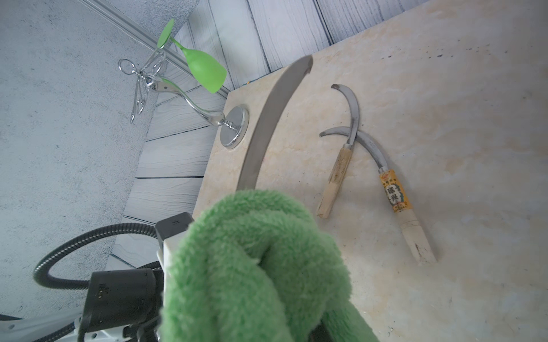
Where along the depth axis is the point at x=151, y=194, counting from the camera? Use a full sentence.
In this image, the depth of the point at x=151, y=194 is roughly 699mm.
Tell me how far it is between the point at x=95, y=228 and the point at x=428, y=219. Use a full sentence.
Measured in 3D, the distance from the point at x=95, y=228 to the point at x=428, y=219 is 847mm.
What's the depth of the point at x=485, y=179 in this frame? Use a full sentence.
Looking through the camera, the point at x=485, y=179 is about 229mm away.
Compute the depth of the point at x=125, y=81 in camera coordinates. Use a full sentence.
From where the picture was taken, the point at x=125, y=81 is about 621mm away.
